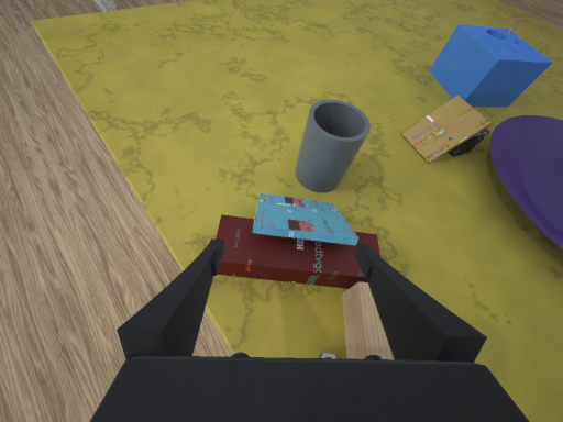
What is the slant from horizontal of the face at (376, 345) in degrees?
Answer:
0
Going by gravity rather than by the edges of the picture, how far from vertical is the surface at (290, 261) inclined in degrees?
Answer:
90
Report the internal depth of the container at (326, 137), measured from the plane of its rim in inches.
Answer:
2.4
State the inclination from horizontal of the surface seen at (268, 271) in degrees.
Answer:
89
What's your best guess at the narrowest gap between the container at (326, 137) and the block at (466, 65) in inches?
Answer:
9.8
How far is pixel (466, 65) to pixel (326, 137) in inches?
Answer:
12.5
